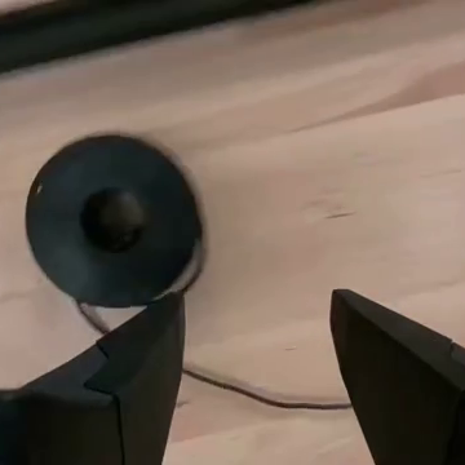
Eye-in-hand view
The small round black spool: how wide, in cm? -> To grasp the small round black spool, the gripper must open about 7.1 cm.
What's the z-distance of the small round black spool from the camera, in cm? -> The distance between the lens and the small round black spool is 18.2 cm.
